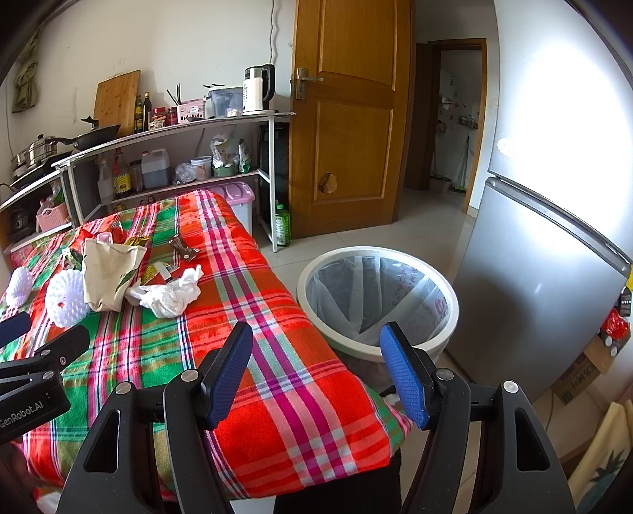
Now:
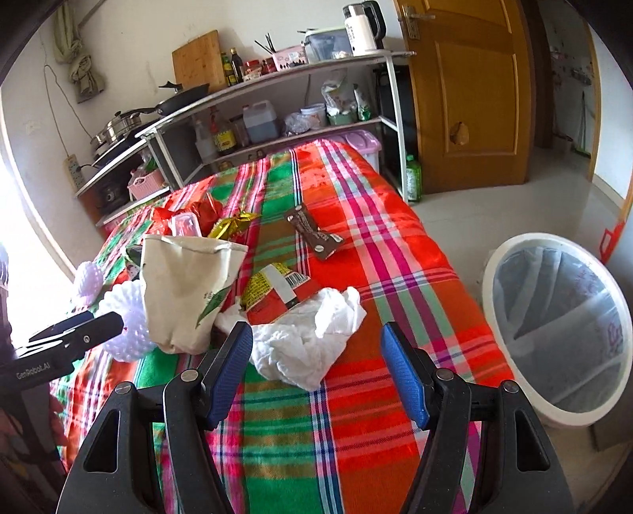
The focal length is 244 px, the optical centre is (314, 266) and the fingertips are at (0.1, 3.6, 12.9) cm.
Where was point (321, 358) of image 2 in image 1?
[182, 299]
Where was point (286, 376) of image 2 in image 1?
[164, 307]
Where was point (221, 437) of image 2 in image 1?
[128, 354]
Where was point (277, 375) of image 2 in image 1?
[160, 308]
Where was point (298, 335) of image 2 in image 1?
[170, 287]
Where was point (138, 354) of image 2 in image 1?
[73, 319]
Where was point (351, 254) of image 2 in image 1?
[205, 259]
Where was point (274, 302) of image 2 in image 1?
[159, 279]
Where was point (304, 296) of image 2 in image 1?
[175, 276]
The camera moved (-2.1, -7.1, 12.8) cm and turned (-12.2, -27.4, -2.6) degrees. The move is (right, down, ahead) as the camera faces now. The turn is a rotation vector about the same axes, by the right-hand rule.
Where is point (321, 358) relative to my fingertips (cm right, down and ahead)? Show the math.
Match in image 1: (182, 299)
Lens distortion: large, but it has little effect on this depth
With the camera's turn undone = (182, 299) rotated by (12.2, 27.4, 2.6) degrees = (310, 242)
Shift in y = 242 − 358 = -116 px
Pixels from centre = 242 − 266 = -24 px
Depth = (focal length × move down − pixels from centre × move ahead) / shift = (244 × (-7.1) − (-24) × 12.8) / (-116) = (-1732.4 − (-307.2)) / (-116) = -1425.2 / (-116) = 12.3 cm
Right of the camera ≈ 0.4 cm
Down from the camera ≈ 4.9 cm
Offset = (right, down, depth) − fingertips = (0.4, 4.9, 12.3) − (0.1, 3.6, 12.9) = (0.3, 1.3, -0.6) cm
Between the fingers? maybe
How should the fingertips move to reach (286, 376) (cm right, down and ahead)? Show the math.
Match in image 1: (164, 307)
Lens distortion: large, but it has little effect on this depth
With the camera's turn undone = (164, 307) rotated by (12.2, 27.4, 2.6) degrees = (297, 248)
Shift in y = 248 − 376 = -128 px
Pixels from centre = 248 − 266 = -18 px
Depth = (focal length × move down − pixels from centre × move ahead) / shift = (244 × (-7.1) − (-18) × 12.8) / (-128) = (-1732.4 − (-230.4)) / (-128) = -1502 / (-128) = 11.7 cm
Right of the camera ≈ -1.5 cm
Down from the camera ≈ 5.7 cm
Offset = (right, down, depth) − fingertips = (-1.5, 5.7, 11.7) − (0.1, 3.6, 12.9) = (-1.6, 2.1, -1.2) cm
Between the fingers? maybe
